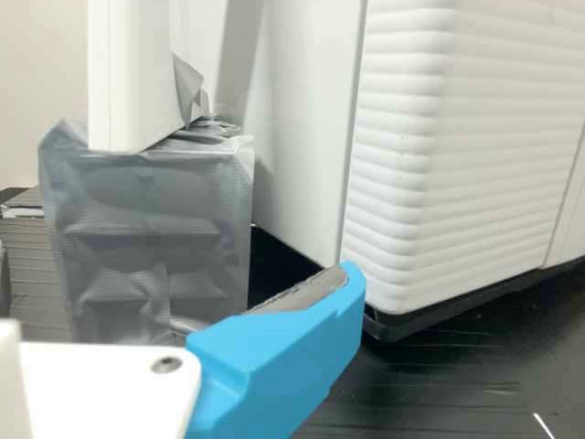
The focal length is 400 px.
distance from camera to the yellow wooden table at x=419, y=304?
This photo doesn't show any yellow wooden table.
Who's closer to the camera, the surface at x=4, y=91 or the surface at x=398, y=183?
the surface at x=398, y=183
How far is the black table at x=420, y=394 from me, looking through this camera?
~7.7 inches
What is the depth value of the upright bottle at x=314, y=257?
There isn't an upright bottle in this view.
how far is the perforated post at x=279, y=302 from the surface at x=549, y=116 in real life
I don't see the perforated post anywhere in the frame.
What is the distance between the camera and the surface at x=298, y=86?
~8.4 inches
